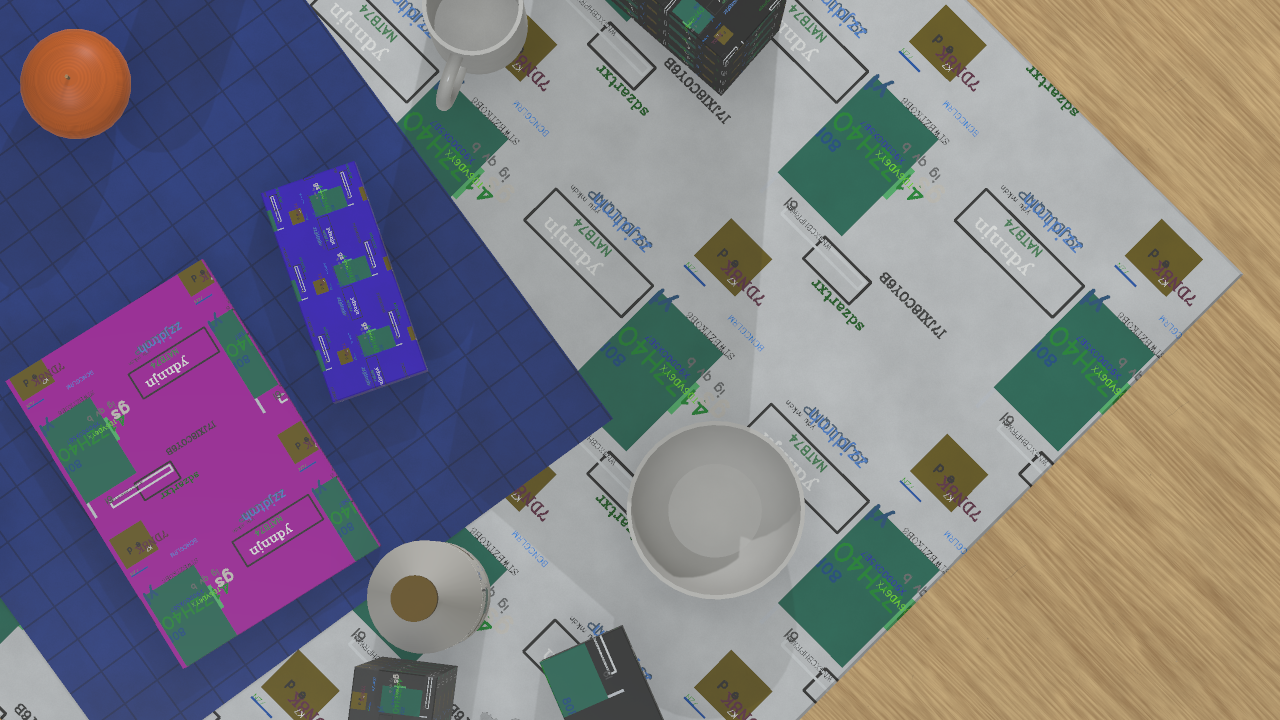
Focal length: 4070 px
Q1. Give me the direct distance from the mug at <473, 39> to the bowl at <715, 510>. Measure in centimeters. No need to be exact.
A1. 38

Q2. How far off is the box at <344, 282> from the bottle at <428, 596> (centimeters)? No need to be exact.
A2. 36

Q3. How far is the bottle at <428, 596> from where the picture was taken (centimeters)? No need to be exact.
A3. 261

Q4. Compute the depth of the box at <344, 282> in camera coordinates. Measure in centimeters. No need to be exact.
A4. 290

